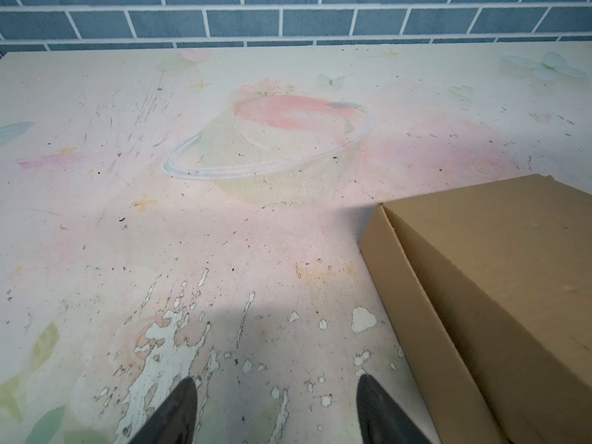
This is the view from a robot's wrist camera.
The gripper must shift which way to line up with the brown cardboard paper box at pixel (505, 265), left or right? Tell me briefly. Hmm, right.
vertical gripper-frame offset to the brown cardboard paper box? Tell me briefly. Around 16 mm up, I think.
Along the line the hand is pointing, how far ahead of the fingertips does the brown cardboard paper box lie? Tell me briefly. Around 54 mm forward.
